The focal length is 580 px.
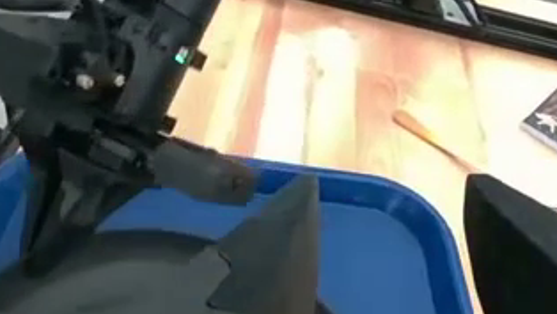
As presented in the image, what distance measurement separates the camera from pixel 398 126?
1.910 feet

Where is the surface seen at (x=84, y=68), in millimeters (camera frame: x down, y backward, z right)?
(-40, -264, -86)

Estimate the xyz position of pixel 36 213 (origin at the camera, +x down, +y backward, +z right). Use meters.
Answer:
(0.029, -0.322, -0.127)

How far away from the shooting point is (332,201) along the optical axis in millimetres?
491

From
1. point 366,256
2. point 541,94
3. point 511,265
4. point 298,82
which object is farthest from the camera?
point 541,94

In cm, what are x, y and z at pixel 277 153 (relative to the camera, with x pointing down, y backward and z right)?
(-0.4, -52.4, 0.0)

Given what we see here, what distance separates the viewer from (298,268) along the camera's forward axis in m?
0.08

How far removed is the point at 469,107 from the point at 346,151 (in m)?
0.18

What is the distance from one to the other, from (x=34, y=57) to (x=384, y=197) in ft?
1.03

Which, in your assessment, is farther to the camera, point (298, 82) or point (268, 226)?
point (298, 82)

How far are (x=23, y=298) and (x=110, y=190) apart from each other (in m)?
0.08

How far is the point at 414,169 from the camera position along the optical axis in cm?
54.0

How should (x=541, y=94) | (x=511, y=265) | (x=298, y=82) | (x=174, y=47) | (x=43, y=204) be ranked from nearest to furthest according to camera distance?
(x=511, y=265) → (x=174, y=47) → (x=43, y=204) → (x=298, y=82) → (x=541, y=94)

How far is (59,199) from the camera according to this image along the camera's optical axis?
0.32 m

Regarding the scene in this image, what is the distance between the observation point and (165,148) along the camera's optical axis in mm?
285

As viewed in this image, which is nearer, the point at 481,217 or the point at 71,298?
the point at 481,217

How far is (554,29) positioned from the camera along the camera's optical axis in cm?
77.3

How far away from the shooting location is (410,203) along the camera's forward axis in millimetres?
483

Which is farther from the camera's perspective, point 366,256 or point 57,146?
point 366,256

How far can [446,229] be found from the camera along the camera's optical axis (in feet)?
1.51

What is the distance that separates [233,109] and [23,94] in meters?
0.30

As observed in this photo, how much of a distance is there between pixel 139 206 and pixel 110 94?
17.7cm

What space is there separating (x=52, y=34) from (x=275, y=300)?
23.0cm
